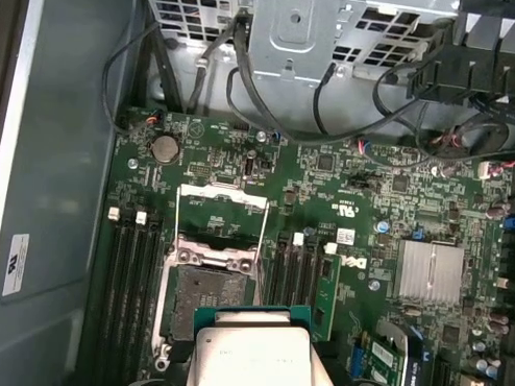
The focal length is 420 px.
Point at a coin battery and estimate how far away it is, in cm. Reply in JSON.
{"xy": [167, 147], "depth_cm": 31.4}
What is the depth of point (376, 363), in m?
0.268
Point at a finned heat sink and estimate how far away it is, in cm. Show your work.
Pixel: (430, 271)
Endpoints: (397, 269), (461, 276)
Apparent size = √((461 − 397)² + (276 − 269)²) = 64 px
True size ≈ 4.6 cm
Depth = focal length × true size / apparent size = 420 × 4.6 / 64 = 30.2 cm
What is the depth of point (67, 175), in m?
0.249
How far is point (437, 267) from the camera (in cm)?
30.1
